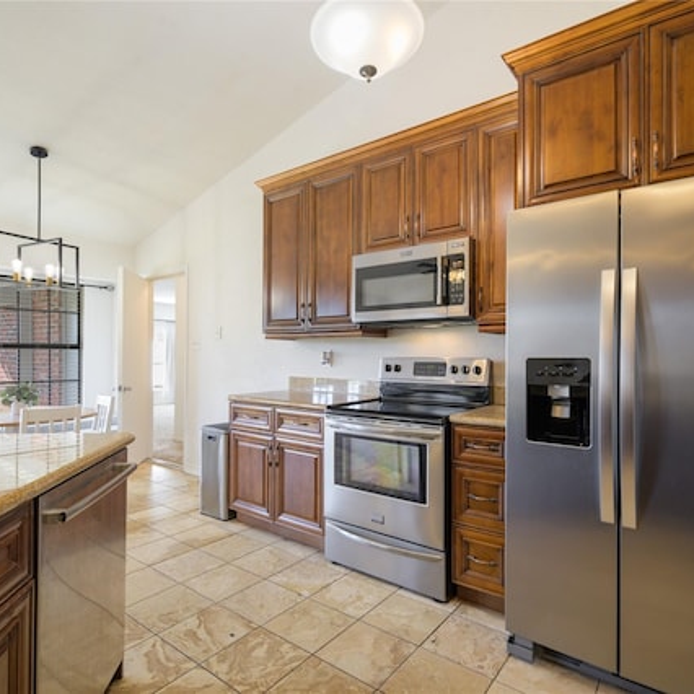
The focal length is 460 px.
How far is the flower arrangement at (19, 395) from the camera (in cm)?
404.3
